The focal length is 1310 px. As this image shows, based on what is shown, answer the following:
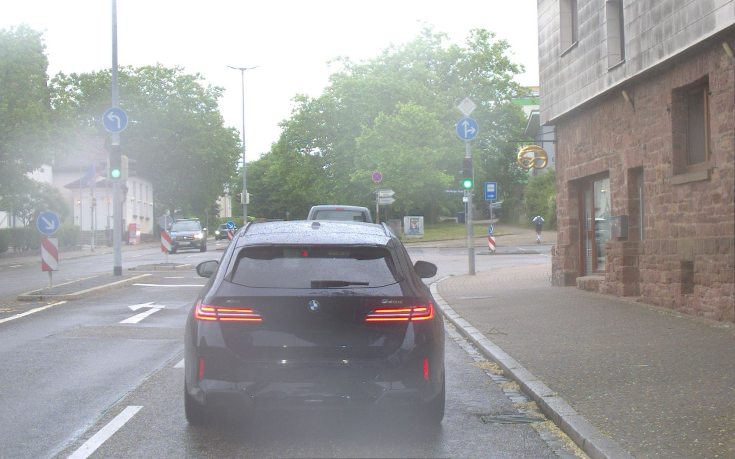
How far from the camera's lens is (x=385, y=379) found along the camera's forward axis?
8.65 metres

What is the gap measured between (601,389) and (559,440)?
2.18 meters

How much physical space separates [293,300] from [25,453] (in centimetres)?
201

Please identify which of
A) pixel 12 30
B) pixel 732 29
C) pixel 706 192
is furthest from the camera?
pixel 12 30

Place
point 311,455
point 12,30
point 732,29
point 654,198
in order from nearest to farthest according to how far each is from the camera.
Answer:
point 311,455
point 732,29
point 654,198
point 12,30

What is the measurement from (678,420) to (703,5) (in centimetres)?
858

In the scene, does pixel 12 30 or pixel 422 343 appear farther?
pixel 12 30

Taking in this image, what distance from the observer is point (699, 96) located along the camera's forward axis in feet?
60.2

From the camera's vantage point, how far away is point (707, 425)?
357 inches

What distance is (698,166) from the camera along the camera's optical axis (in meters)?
18.3

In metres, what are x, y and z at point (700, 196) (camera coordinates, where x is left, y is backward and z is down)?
(-4.51, -17.63, -0.38)

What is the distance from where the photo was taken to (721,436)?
8540 millimetres

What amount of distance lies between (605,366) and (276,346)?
4.98 m

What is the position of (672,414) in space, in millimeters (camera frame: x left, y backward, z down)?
(-2241, -9574, 1379)

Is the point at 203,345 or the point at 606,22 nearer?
the point at 203,345

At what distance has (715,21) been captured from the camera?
52.5 ft

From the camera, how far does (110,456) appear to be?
8.56 m

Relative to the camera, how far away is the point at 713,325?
16.0 metres

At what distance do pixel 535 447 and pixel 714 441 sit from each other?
3.80 ft

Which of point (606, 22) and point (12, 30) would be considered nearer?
point (606, 22)

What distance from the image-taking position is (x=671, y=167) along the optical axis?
1906 cm

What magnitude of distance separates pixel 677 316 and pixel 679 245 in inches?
45.6

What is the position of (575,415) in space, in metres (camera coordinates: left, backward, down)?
(-1.55, -9.68, 1.40)
